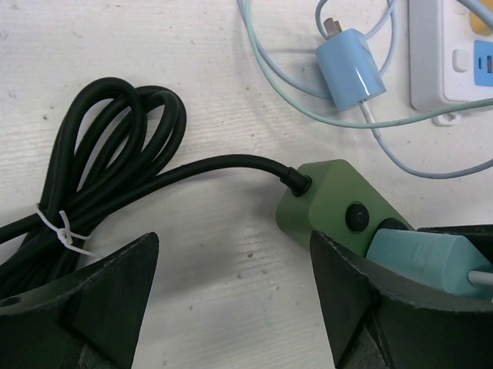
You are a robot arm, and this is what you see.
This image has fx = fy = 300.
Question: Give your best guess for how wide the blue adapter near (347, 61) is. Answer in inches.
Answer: 1.2 in.

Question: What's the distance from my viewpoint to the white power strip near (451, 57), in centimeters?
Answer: 21.2 cm.

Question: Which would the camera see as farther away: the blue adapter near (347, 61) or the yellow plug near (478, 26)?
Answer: The yellow plug.

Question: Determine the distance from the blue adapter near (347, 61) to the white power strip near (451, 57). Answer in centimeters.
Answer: 9.5 cm.

